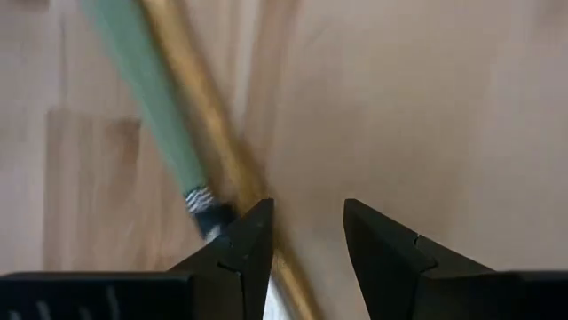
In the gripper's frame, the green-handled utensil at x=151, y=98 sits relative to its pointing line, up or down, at 4.0 cm up.
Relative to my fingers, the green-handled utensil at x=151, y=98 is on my left.
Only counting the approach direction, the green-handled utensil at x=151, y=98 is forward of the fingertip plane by 2.2 cm.
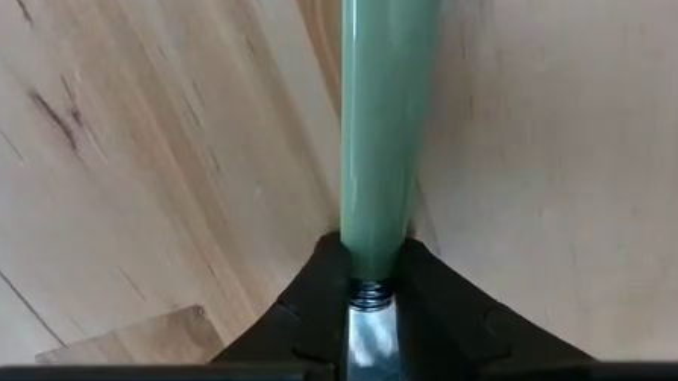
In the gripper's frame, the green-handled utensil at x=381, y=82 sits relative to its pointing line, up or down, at 4.3 cm up.
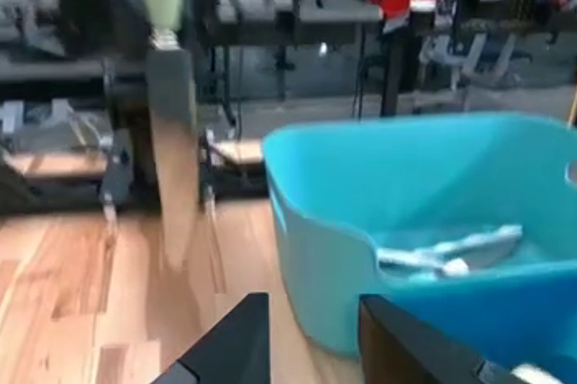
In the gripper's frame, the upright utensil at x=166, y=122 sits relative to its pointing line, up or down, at 1.4 cm up.
